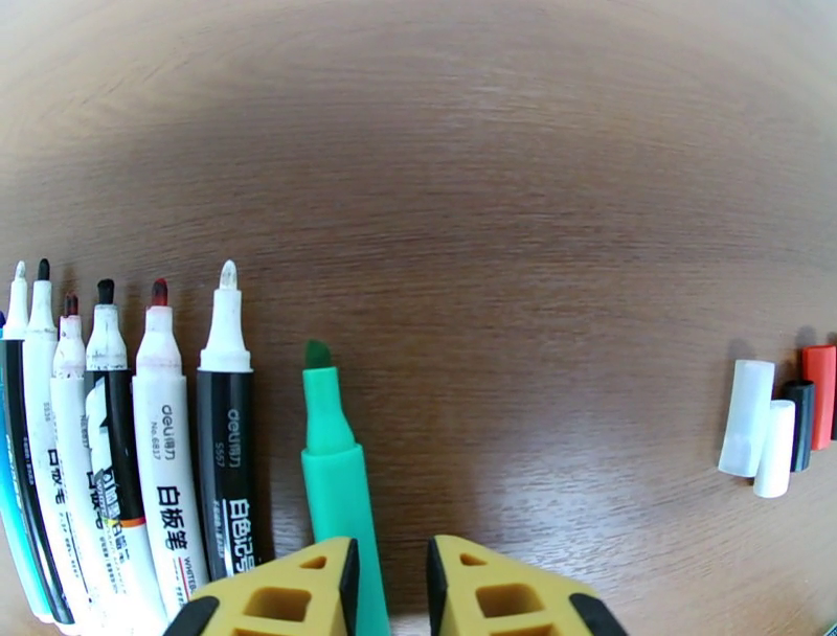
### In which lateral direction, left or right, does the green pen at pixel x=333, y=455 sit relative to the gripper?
left

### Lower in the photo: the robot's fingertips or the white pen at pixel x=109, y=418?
the robot's fingertips

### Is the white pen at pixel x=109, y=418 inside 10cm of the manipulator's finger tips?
yes

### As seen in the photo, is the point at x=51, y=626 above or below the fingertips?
below

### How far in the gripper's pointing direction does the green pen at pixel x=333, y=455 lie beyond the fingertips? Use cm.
1.5

